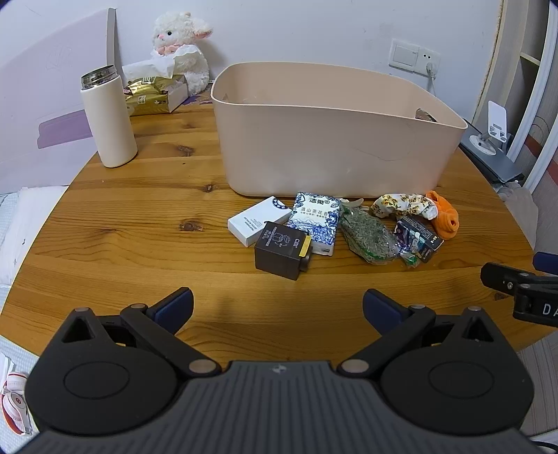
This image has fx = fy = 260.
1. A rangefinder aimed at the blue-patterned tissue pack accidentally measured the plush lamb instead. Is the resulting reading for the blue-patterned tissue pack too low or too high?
Too high.
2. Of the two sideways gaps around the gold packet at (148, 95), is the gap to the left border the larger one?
No.
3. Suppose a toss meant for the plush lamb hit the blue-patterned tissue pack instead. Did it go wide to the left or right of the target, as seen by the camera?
Right.
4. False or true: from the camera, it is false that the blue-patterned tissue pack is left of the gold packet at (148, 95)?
True.
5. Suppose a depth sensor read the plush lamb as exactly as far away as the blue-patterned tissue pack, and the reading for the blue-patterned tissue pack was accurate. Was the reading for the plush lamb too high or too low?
Too low.
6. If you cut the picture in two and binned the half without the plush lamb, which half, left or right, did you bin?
Right.
